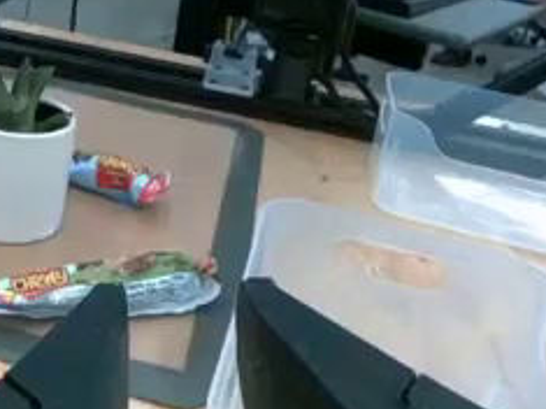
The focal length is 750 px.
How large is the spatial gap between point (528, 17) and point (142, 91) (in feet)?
2.427

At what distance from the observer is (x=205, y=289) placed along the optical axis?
438 millimetres

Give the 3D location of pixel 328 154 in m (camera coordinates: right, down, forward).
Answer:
(0.047, -0.046, 0.708)

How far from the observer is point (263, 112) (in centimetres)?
75.9

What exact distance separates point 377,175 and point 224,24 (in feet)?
1.812

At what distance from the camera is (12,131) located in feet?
1.422

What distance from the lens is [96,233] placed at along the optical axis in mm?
482

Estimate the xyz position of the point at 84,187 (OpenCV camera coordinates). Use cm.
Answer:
(-13.6, -1.2, 53.2)

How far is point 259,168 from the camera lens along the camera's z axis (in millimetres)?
642

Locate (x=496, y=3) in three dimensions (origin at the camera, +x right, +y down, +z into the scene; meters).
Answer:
(0.347, -0.323, 1.295)

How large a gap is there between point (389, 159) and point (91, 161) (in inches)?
9.45

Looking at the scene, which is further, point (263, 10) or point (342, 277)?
point (263, 10)

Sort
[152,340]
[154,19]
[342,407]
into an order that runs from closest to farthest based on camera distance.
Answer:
[342,407], [152,340], [154,19]

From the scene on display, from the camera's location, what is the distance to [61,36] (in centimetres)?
82.9

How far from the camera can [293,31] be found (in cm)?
74.0

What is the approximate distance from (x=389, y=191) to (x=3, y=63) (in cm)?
40.0

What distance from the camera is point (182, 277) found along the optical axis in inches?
16.74

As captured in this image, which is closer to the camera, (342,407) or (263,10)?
(342,407)

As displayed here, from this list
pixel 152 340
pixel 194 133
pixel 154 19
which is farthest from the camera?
pixel 154 19

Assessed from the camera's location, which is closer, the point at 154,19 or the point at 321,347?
the point at 321,347

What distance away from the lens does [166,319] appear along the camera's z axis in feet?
1.374

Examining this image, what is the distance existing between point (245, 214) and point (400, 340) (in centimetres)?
16.4

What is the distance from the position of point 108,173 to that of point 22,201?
0.330ft
